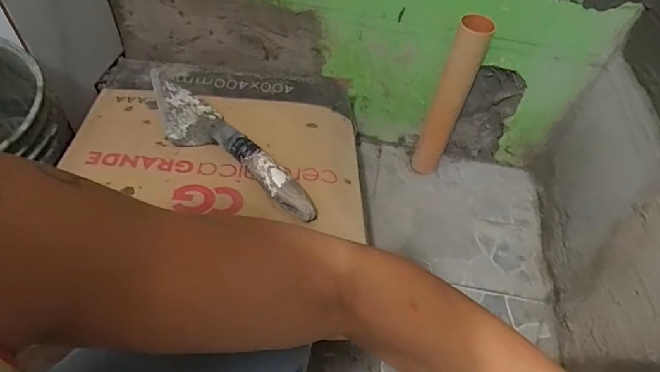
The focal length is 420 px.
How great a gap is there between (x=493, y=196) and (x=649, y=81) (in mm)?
355

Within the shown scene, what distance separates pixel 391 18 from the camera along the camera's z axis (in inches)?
29.70

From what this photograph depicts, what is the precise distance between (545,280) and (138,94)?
0.79 m

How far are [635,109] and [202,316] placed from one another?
2.317ft

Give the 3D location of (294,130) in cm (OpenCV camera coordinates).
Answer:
(-5.4, -8.4, 63.4)

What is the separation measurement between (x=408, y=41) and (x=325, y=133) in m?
0.29

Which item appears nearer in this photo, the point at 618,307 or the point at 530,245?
the point at 618,307

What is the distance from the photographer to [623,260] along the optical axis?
1.942ft

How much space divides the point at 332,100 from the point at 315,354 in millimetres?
425

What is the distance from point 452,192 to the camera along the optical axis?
888 mm

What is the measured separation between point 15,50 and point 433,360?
25.79 inches

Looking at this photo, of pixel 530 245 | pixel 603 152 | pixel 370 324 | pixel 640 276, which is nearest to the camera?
pixel 370 324

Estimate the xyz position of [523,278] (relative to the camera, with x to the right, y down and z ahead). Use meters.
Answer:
(0.365, 0.175, 0.783)

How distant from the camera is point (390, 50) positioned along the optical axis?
0.80 m

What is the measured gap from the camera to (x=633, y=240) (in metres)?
0.58

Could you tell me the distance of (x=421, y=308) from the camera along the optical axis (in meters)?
0.28

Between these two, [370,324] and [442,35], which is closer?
[370,324]

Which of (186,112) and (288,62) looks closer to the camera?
(186,112)

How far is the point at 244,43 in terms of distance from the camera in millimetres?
841

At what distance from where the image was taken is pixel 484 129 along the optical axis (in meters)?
0.90

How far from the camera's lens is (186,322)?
23.7 centimetres

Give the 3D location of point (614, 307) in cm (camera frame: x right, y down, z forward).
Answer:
(40.5, 17.3, 59.0)

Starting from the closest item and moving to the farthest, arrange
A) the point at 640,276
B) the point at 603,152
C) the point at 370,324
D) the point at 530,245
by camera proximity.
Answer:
the point at 370,324, the point at 640,276, the point at 603,152, the point at 530,245
